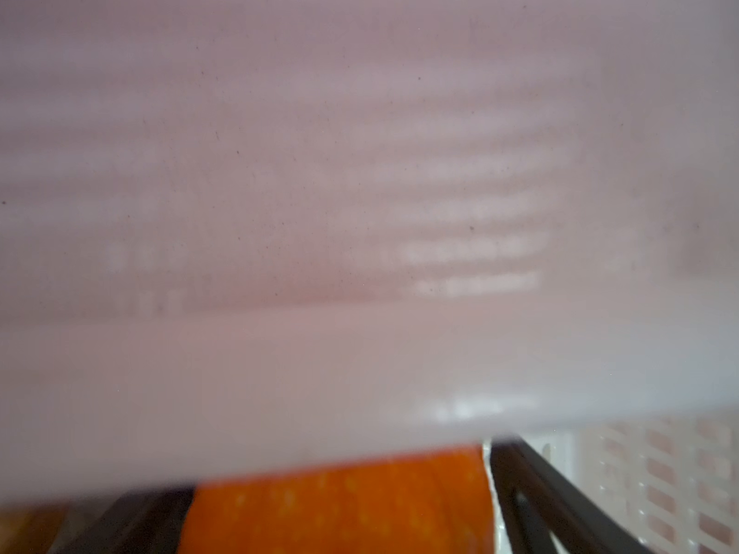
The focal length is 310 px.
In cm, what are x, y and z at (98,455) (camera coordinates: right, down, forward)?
(-10.4, 6.4, 11.4)

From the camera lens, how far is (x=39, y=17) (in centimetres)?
10.8

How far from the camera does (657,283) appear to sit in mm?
159

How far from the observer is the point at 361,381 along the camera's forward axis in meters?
0.132

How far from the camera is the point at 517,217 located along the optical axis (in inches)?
5.71

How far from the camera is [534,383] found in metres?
0.148

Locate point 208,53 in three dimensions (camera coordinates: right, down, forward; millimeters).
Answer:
(-64, -84, 119)

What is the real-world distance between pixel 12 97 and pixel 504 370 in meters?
0.223

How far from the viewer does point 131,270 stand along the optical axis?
0.118m

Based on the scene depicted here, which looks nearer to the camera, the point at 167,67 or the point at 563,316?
the point at 167,67

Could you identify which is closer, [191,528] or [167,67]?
[191,528]

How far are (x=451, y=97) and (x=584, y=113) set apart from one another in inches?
2.53

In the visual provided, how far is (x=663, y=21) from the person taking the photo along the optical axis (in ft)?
0.500

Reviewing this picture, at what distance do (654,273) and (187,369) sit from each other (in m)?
0.218

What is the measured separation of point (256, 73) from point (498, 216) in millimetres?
118

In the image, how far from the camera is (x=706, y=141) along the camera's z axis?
160 millimetres

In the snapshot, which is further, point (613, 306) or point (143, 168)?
point (613, 306)

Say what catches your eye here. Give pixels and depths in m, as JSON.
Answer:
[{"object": "basket wall", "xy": [338, 240], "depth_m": 0.132}]
